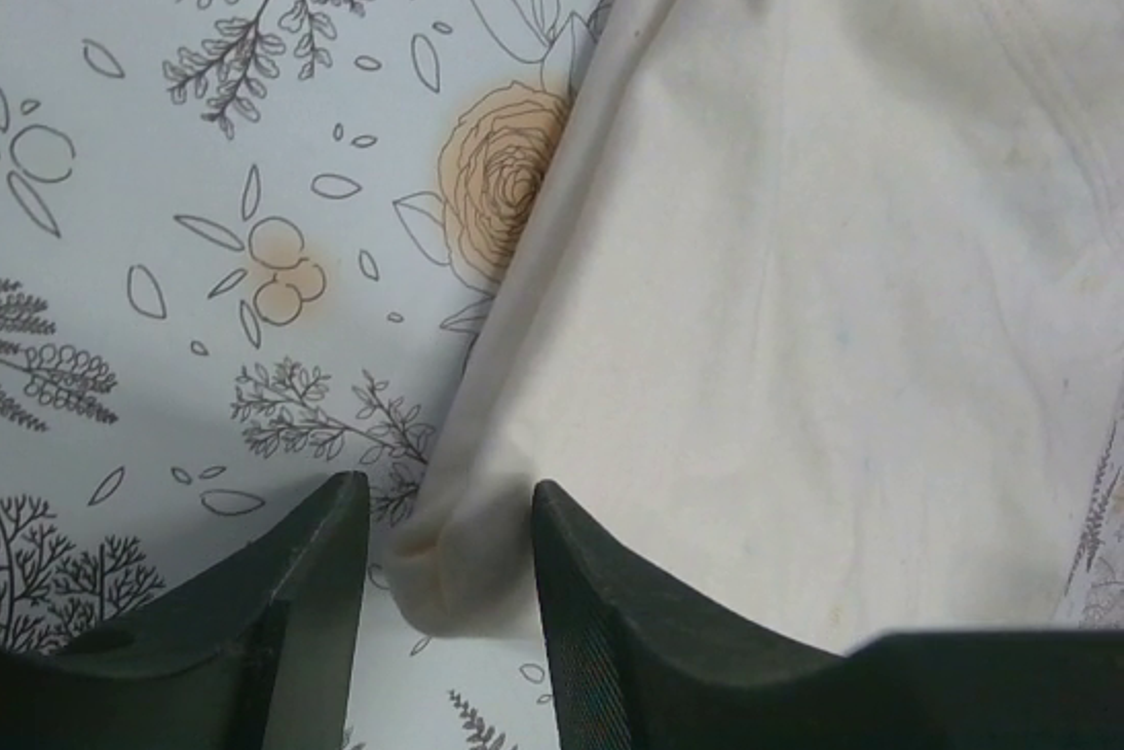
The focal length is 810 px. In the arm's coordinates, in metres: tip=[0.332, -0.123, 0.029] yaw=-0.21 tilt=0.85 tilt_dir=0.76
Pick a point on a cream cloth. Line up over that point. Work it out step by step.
Cream cloth: pixel (806, 327)
Where the gripper would land: (437, 492)
Gap right in the picture ≈ 0.103 m
Gap up in the picture ≈ 0.026 m
Picture right, in the arm's axes = (cos(yaw), sin(yaw)) = (cos(-0.21), sin(-0.21)) = (0.978, -0.208)
Picture up, in the arm's axes = (-sin(yaw), cos(yaw)) = (0.208, 0.978)
Move = gap right · picture right + gap up · picture up = 0.103 · (0.978, -0.208) + 0.026 · (0.208, 0.978) = (0.106, 0.004) m
Goal = tip + move = (0.332, -0.123) + (0.106, 0.004) = (0.438, -0.119) m
Length of the move = √(0.106² + 0.004²) = 0.106 m
Lined up before the move (within 0.02 m)? 0.106 ≥ 0.02, so no
